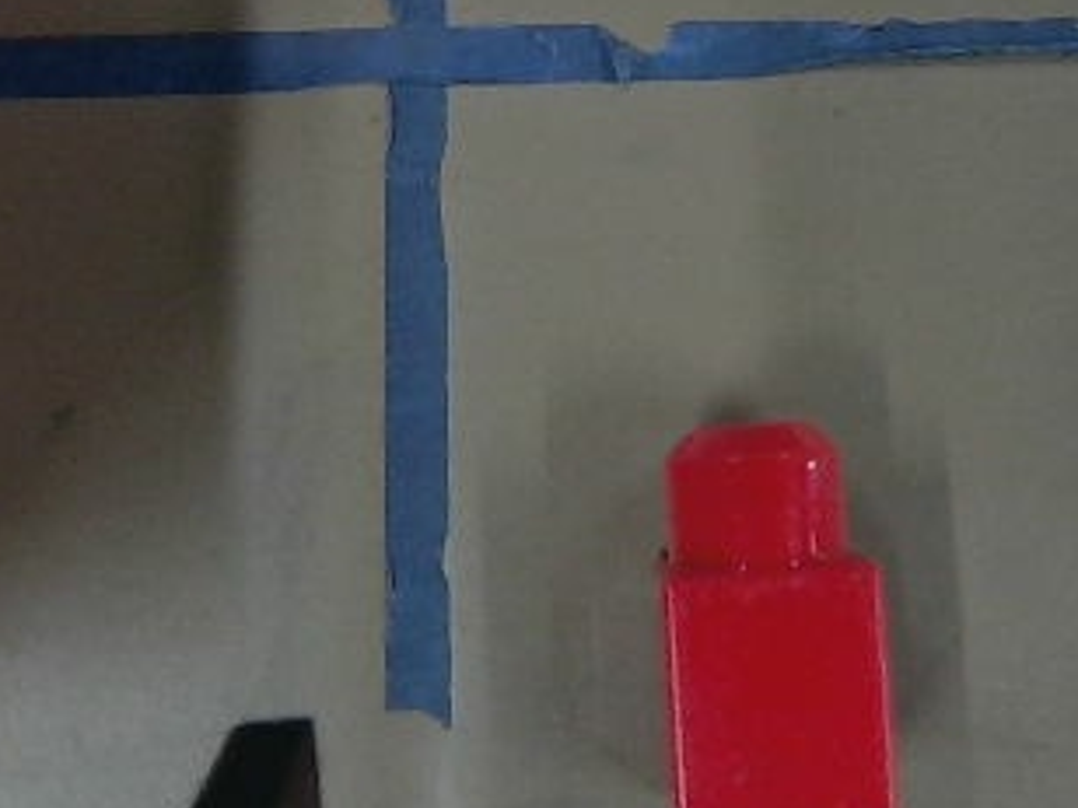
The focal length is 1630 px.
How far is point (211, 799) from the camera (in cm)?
13.2
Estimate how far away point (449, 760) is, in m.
0.255
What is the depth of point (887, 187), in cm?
26.7
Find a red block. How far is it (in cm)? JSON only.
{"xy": [782, 704], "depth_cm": 22.9}
